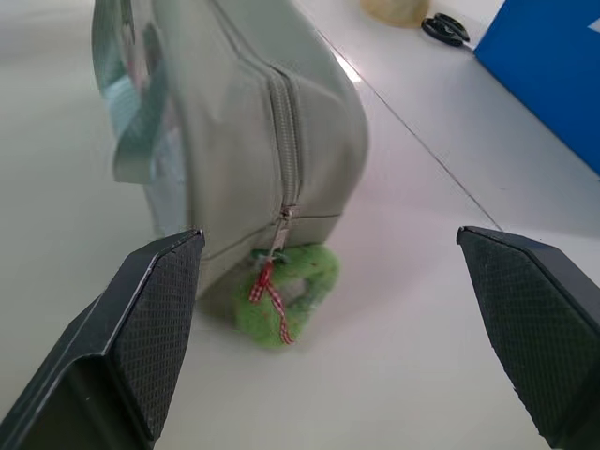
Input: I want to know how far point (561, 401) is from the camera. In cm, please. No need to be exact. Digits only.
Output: 6
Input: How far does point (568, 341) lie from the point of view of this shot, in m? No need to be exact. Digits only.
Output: 0.06
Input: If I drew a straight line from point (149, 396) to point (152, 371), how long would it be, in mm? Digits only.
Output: 4
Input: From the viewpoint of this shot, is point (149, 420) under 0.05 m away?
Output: No.
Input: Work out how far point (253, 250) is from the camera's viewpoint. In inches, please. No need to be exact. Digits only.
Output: 7
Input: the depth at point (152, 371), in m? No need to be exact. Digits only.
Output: 0.07
